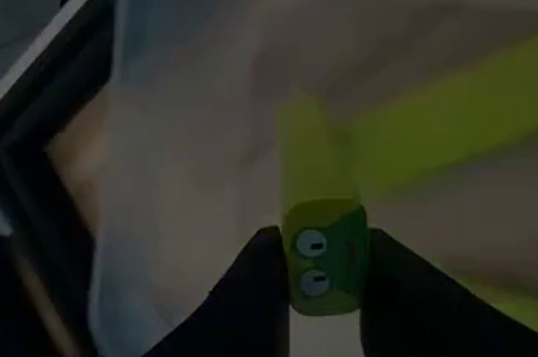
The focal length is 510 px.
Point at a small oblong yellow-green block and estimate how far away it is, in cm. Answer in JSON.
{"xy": [534, 86], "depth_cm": 14.1}
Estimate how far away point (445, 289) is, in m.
0.075
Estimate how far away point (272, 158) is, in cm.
18.5
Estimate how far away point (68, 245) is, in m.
0.213
